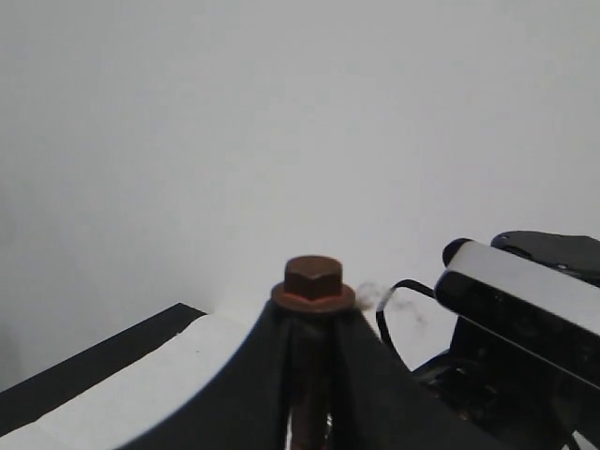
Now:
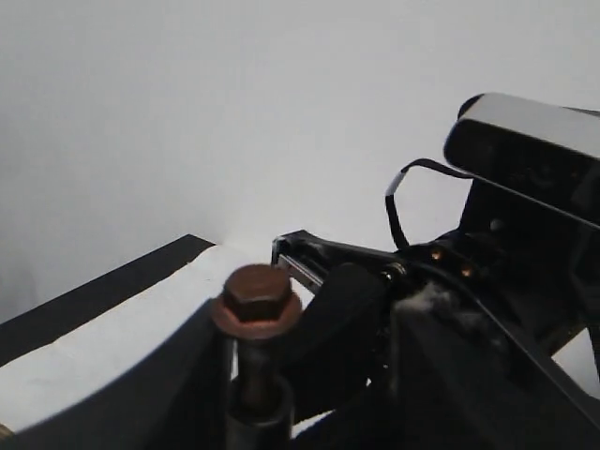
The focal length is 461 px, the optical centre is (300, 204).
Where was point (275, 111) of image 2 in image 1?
[266, 182]
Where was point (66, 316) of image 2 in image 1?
[52, 392]
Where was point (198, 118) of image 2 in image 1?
[192, 189]
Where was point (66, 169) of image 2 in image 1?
[58, 238]
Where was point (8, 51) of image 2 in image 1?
[10, 125]
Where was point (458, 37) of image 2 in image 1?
[436, 118]
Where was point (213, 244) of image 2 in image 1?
[203, 313]
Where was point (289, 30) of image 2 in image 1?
[279, 110]
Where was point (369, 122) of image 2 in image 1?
[356, 194]
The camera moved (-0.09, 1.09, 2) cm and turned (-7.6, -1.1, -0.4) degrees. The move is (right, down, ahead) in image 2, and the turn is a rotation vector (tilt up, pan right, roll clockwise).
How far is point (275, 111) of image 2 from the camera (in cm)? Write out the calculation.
In image 1: (266, 182)
Lens distortion: small
With the camera's turn undone = (266, 182) rotated by (7.6, 1.1, 0.4) degrees = (275, 120)
Shift in y = 120 − 111 = 9 px, too small to triangulate
Estimated depth ≈ 67.8 cm
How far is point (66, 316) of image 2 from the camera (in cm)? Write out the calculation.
In image 1: (52, 392)
Lens distortion: small
With the camera's turn undone = (52, 392) rotated by (7.6, 1.1, 0.4) degrees = (73, 321)
Shift in x = 73 − 66 = 7 px, too small to triangulate
Estimated depth ≈ 59.6 cm
